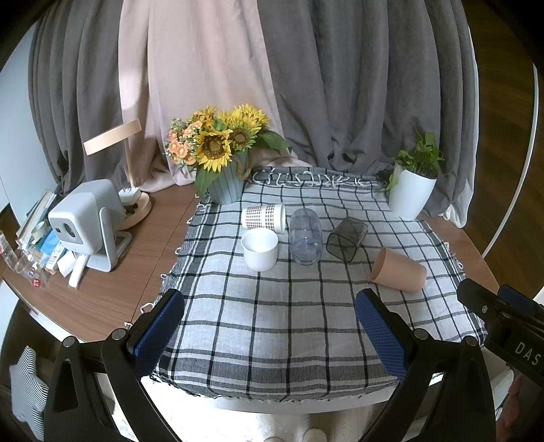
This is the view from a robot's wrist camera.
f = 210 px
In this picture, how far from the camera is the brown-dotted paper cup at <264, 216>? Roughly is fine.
46 centimeters
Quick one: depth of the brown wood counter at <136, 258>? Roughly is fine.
43 centimeters
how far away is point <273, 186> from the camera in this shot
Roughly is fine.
67 centimeters
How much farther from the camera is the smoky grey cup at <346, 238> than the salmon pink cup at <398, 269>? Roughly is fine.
7 centimeters
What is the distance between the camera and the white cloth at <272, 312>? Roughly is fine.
34 centimeters
